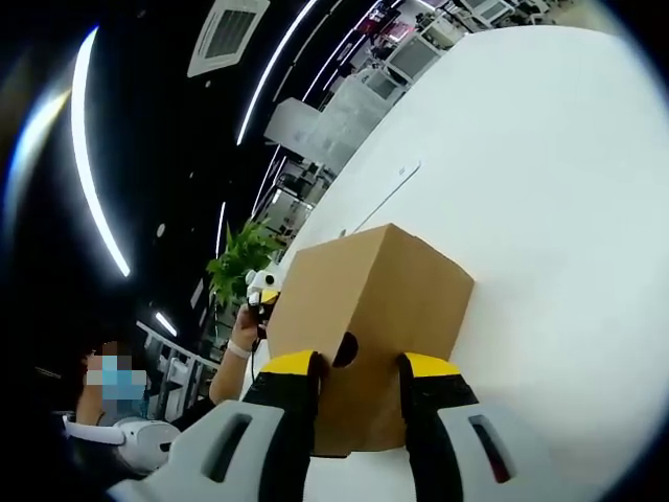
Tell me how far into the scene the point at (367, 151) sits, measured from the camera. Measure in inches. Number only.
28
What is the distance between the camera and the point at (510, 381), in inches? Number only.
4
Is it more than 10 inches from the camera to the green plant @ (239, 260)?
Yes.
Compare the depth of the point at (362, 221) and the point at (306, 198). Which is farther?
point at (306, 198)
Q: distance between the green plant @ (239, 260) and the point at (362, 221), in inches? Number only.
20
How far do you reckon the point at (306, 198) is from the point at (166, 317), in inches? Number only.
165
